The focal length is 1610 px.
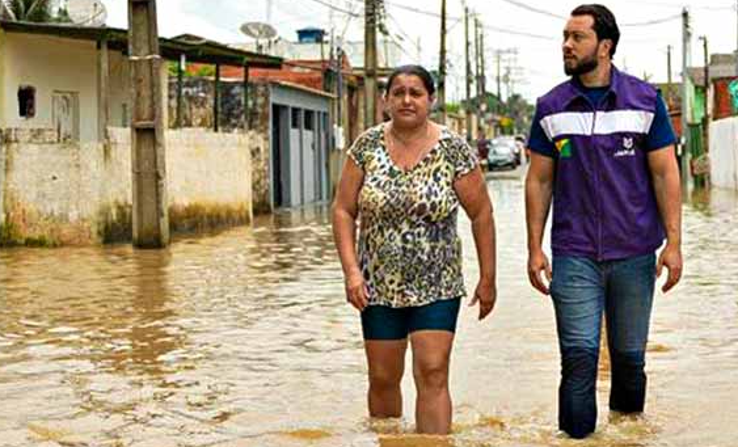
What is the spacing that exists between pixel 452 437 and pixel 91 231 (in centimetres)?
1618

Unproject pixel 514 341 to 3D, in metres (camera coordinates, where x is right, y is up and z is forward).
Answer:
(1.00, -0.81, 11.12)

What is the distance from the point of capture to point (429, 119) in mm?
7002

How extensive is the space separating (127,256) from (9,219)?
3125 millimetres

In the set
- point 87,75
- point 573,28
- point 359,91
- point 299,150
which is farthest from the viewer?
point 359,91

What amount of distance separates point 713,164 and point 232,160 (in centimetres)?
2779

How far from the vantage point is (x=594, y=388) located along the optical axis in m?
6.83

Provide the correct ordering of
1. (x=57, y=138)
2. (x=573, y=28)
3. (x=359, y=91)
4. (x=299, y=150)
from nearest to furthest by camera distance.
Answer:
(x=573, y=28)
(x=57, y=138)
(x=299, y=150)
(x=359, y=91)

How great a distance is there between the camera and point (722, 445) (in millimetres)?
6993

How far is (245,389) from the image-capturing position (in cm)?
903

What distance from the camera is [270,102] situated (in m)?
37.0

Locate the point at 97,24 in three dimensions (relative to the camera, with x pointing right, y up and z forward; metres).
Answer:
(-4.57, 3.36, 27.15)

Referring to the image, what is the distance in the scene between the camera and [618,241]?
6638 mm

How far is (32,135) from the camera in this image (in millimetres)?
22815

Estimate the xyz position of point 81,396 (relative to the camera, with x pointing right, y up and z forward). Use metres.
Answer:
(-1.54, -0.93, 8.72)

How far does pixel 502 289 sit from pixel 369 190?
836 centimetres

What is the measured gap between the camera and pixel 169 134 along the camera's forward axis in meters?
25.2

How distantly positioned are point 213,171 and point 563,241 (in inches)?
826

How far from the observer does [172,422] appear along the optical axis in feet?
25.8

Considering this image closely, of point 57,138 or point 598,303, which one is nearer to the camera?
point 598,303

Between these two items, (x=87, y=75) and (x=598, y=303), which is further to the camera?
(x=87, y=75)

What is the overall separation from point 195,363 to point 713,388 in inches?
128

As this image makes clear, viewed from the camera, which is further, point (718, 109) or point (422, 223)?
point (718, 109)
